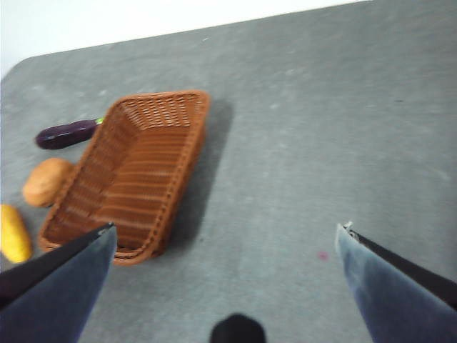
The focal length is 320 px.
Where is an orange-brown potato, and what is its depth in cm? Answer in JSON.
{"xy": [46, 181], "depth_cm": 51.8}
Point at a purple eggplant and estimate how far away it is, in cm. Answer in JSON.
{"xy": [66, 133], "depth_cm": 60.4}
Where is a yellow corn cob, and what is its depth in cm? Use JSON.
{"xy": [14, 234], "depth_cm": 49.7}
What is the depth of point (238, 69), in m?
0.62
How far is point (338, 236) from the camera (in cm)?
13.4
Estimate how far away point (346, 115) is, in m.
0.48
